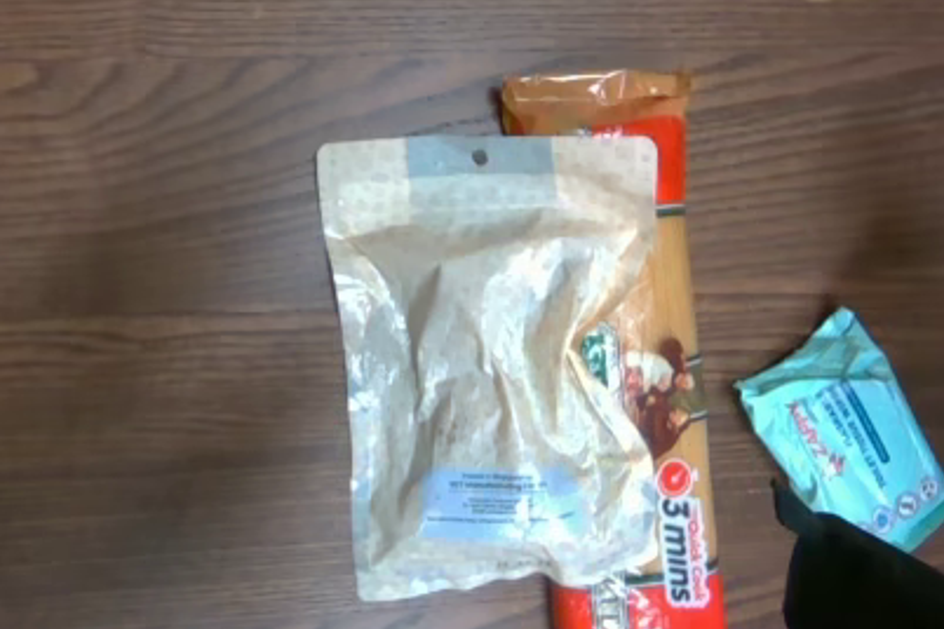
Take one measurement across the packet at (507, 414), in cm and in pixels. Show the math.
Physical size ~ 21.4 cm
Opposite edges: (485, 140), (521, 575)
Size in pixels = sqrt((521 - 485)**2 + (575 - 140)**2) = 436 px
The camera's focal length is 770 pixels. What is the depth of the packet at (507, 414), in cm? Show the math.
Distance from the camera = focal length * physical size / size in pixels = 770 * 21.4 / 436 = 37.8 cm
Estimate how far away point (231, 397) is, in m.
0.379
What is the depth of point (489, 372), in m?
0.355
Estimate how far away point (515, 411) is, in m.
0.354
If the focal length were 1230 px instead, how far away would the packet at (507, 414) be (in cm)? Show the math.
Distance from the camera = focal length * physical size / size in pixels = 1230 * 21.4 / 436 = 60.4 cm
